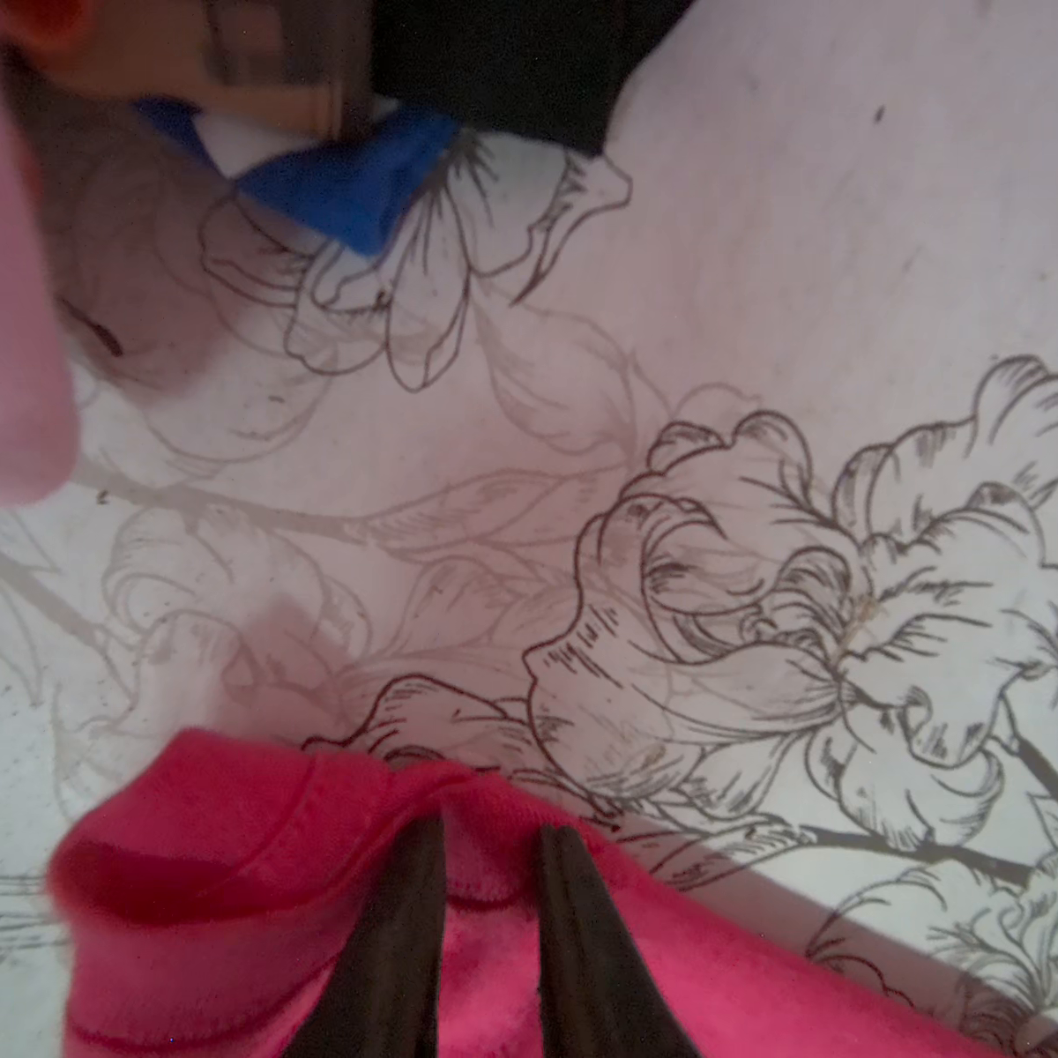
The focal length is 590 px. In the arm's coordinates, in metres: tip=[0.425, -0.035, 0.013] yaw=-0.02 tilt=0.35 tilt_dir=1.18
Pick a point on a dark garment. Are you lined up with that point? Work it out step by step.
Dark garment: at (523, 68)
Going straight down, the gripper lands at: (497, 854)
Gap right in the picture ~ 0.002 m
Gap up in the picture ~ 0.102 m
Picture right, in the arm's axes = (cos(yaw), sin(yaw)) = (cos(-0.02), sin(-0.02)) = (1.000, -0.020)
Picture up, in the arm's axes = (-sin(yaw), cos(yaw)) = (0.020, 1.000)
Move = gap right * picture right + gap up * picture up = 0.002 * (1.000, -0.020) + 0.102 * (0.020, 1.000) = (0.004, 0.102) m
New position = tip + move = (0.425, -0.035) + (0.004, 0.102) = (0.429, 0.067) m
Distance to move = sqrt(0.004**2 + 0.102**2) = 0.102 m
Lined up (within 0.02 m)? 0.102 >= 0.02, so no
